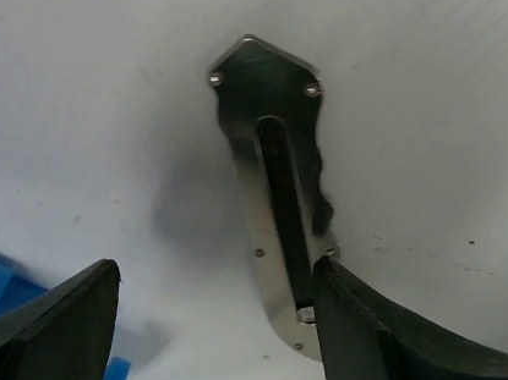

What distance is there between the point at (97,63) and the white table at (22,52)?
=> About 0.8 inches.
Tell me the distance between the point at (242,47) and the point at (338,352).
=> Best guess: 3.1 inches.
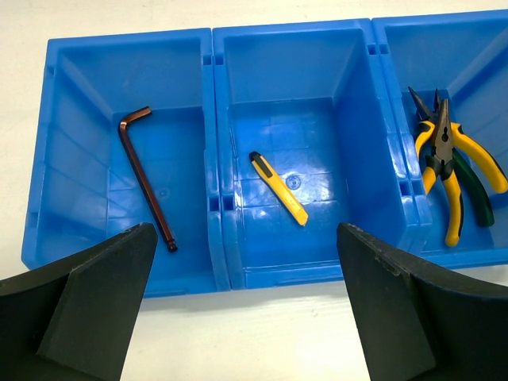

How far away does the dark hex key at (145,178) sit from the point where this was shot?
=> Depth: 13.9 inches.
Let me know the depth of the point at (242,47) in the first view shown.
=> 4.8 inches, roughly.
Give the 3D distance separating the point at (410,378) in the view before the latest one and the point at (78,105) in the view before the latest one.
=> Approximately 4.5 inches.
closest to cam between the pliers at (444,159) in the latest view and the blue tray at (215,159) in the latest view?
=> That's the blue tray.
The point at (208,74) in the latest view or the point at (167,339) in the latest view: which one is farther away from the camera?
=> That's the point at (167,339) in the latest view.
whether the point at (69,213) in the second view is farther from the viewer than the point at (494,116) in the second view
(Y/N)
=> N
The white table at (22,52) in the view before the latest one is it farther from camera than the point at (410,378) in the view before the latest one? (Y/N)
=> Y
